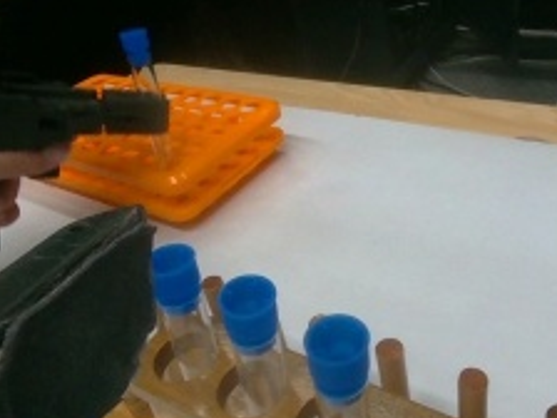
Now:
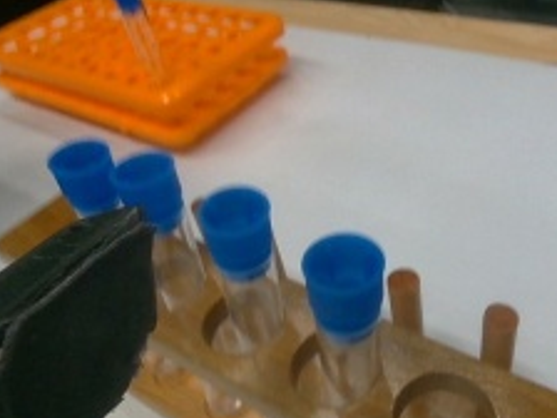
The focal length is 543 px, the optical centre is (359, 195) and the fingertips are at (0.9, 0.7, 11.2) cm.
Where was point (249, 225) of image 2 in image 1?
[259, 307]
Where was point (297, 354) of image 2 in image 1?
[298, 416]
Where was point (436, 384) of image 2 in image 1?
out of view
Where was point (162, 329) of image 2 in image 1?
[179, 394]
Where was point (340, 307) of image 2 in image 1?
[334, 376]
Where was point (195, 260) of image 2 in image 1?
[208, 333]
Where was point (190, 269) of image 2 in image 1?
[204, 342]
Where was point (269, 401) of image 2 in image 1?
out of view
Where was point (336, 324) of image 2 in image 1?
[332, 390]
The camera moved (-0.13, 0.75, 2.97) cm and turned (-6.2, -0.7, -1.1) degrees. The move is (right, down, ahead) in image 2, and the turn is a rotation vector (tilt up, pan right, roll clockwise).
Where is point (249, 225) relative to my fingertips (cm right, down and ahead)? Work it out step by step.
Match in image 1: (259, 307)
Lens distortion: small
Without the rotation = (259, 307) rotated by (6.2, 0.7, 1.1) degrees = (266, 245)
Disparity in y = 245 - 225 = 20 px
Pixels from centre = 245 - 195 = 50 px
Depth = (focal length · move down - pixels from centre · move ahead) / disparity = (543 · 0.75 - 50 · 2.97) / 20 = (407.25 - 148.5) / 20 = 258.75 / 20 = 12.9 cm
Right of the camera = (x - centre x) · depth / focal length = (249 - 359) · 12.9 / 543 = -2.6 cm
Down from the camera = (y - centre y) · depth / focal length = (225 - 195) · 12.9 / 543 = 0.7 cm
Offset = (right, down, depth) - fingertips = (-2.6, 0.7, 12.9) - (0.9, 0.7, 11.2) = (-3.5, 0.0, 1.7) cm
Between the fingers? no
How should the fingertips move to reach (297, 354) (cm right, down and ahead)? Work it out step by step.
Match in image 1: (298, 416)
Lens distortion: small
Without the rotation = (298, 416) rotated by (6.2, 0.7, 1.1) degrees = (303, 349)
Disparity in x = 303 - 297 = 6 px, too small to triangulate
Depth ≈ 13.9 cm
Right of the camera = (x - centre x) · depth / focal length = (297 - 359) · 13.9 / 543 = -1.6 cm
Down from the camera = (y - centre y) · depth / focal length = (354 - 195) · 13.9 / 543 = 4.1 cm
Offset = (right, down, depth) - fingertips = (-1.6, 4.1, 13.9) - (0.9, 0.7, 11.2) = (-2.5, 3.4, 2.7) cm
Between the fingers? no
